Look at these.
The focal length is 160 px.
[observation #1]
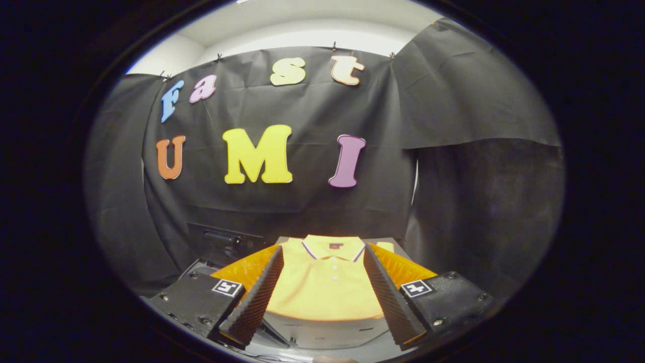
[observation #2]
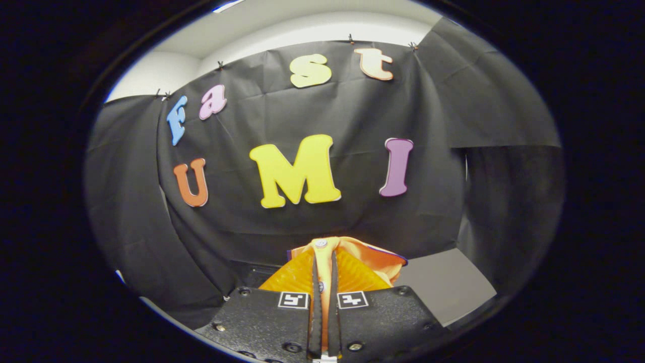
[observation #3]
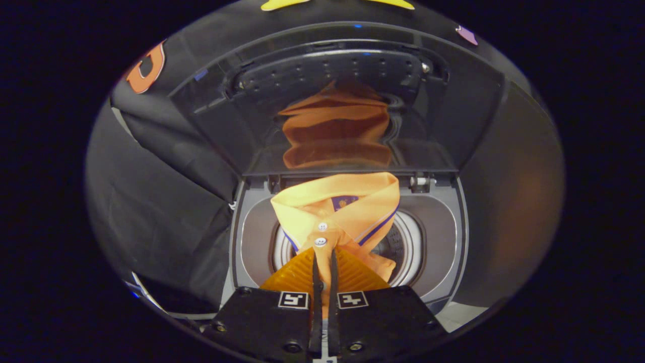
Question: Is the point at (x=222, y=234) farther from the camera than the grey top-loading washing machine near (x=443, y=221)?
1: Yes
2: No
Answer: 1

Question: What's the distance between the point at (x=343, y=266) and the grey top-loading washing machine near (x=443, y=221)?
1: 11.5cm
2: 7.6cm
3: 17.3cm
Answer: 3

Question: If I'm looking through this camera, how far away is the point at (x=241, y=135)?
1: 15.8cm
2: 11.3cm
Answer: 1

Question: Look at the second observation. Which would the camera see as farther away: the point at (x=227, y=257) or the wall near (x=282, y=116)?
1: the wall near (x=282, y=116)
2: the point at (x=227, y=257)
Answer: 2

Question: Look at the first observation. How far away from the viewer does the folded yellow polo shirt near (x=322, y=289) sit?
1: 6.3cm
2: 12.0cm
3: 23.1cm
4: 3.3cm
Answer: 3

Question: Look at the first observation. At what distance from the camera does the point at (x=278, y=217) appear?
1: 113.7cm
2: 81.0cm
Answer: 2

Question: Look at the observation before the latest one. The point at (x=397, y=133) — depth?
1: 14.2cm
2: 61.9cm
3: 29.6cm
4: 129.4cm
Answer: 2

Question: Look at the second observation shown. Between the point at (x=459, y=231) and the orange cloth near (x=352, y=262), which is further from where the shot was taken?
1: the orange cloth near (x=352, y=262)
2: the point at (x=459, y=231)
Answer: 2

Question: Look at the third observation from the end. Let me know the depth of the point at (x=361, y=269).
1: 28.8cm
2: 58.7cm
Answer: 1

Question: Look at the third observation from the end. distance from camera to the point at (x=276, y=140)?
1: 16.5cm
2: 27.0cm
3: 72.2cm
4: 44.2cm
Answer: 3

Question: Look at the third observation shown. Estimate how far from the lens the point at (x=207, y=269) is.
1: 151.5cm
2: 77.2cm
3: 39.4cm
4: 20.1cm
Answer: 2

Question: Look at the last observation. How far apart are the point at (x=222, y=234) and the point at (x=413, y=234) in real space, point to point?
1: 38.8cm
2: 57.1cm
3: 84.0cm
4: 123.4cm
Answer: 4

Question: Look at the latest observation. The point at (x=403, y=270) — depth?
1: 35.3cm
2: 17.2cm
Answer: 2

